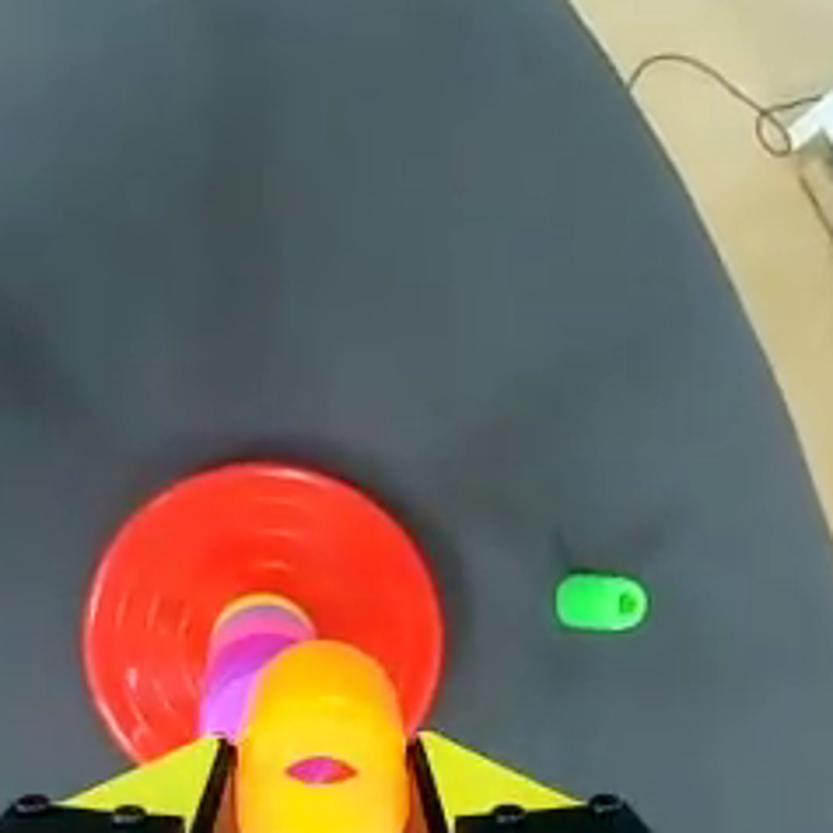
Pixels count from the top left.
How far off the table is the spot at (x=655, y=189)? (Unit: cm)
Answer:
0 centimeters
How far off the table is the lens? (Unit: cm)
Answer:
36 centimeters
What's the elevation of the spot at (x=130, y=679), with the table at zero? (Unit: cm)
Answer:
2 centimeters
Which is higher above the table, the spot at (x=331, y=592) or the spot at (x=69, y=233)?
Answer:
the spot at (x=331, y=592)
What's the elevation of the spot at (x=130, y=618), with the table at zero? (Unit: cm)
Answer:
2 centimeters
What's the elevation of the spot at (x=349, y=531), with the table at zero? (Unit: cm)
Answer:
2 centimeters
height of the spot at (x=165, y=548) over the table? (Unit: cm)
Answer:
2 centimeters
